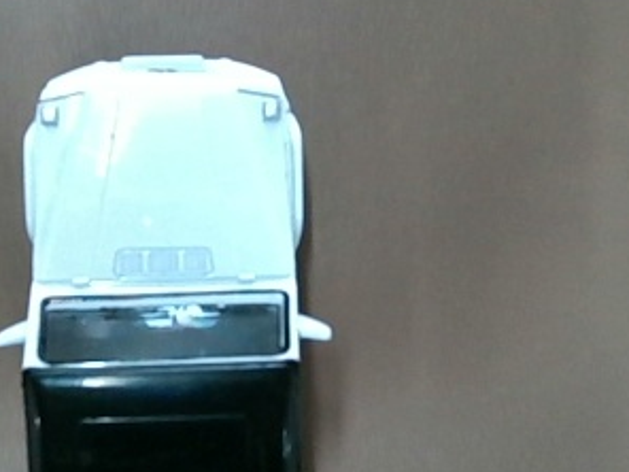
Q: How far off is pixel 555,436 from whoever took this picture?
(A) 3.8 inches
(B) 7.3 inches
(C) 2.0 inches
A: B
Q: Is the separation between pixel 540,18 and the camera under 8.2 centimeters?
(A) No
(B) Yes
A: A
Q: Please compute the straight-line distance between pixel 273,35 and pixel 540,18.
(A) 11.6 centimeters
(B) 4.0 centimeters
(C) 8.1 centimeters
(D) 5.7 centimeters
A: D
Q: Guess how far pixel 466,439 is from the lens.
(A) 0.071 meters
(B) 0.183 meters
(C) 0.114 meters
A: B
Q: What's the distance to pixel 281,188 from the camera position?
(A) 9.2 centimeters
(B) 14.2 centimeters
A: B
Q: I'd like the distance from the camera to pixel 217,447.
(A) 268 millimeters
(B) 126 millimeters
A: B
